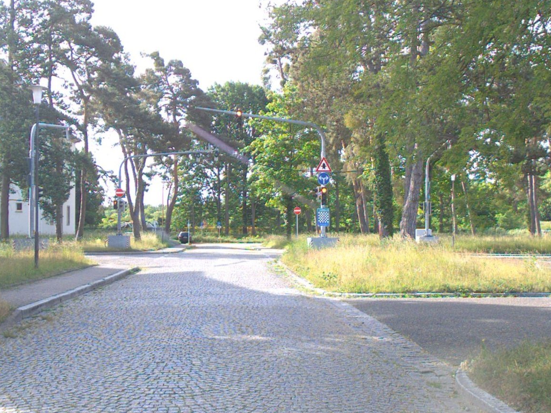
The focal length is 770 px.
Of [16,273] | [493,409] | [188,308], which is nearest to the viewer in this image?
[493,409]

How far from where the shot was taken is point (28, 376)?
26.9 ft

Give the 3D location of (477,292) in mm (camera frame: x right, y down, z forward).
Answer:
(4939, 2011, 18905)

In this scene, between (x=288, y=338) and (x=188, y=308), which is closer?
(x=288, y=338)

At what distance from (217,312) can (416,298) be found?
5673 millimetres

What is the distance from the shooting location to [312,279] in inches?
909

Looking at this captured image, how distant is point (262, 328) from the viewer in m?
11.9

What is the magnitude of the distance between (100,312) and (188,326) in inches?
115

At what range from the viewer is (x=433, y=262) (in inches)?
820

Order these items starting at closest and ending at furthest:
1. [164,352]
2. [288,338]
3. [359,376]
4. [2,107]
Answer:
1. [359,376]
2. [164,352]
3. [288,338]
4. [2,107]

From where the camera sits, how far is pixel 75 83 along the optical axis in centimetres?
6019

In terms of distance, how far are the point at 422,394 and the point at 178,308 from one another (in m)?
7.89

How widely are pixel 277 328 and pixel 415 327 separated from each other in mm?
2251

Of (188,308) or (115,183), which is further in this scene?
(115,183)

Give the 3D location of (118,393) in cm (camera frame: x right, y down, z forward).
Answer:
(-148, 167, 715)

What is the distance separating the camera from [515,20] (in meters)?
6.75

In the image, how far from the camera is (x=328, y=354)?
9639mm

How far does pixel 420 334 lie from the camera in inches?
461

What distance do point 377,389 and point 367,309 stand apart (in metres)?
7.87

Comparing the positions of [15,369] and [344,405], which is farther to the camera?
[15,369]

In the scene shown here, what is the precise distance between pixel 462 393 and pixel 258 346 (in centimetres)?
322

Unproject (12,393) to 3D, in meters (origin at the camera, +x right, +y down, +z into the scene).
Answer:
(-2.53, 1.71, 7.30)

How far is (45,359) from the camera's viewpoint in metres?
9.40
